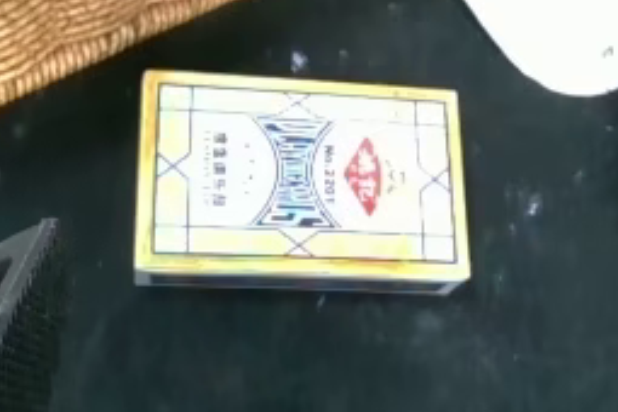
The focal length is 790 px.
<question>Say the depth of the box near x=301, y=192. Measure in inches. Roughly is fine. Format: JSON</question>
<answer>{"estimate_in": 9}</answer>
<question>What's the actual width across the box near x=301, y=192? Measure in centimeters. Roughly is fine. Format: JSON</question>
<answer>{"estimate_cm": 6}</answer>
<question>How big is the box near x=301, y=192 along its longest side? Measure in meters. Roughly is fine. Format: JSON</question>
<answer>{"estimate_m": 0.09}</answer>
